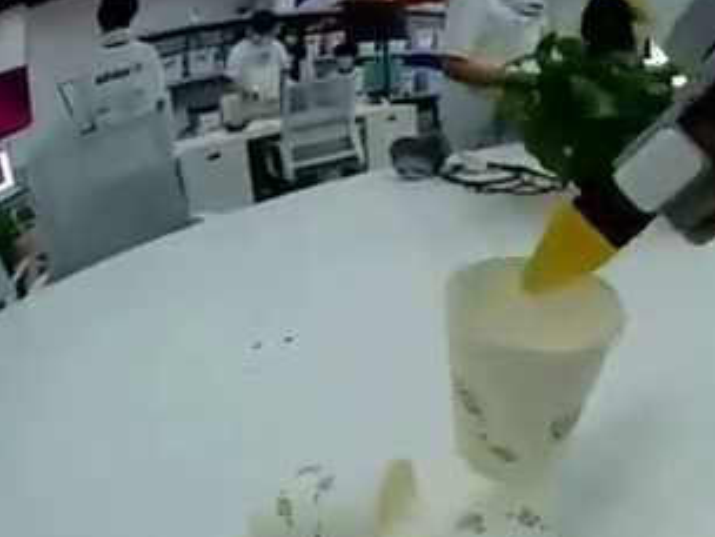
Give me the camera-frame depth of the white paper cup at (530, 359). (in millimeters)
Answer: 164
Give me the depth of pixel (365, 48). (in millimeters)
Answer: 4205
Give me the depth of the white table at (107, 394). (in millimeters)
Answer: 471
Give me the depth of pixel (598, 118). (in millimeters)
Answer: 631
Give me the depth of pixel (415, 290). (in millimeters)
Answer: 572
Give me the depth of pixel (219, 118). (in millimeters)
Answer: 4742
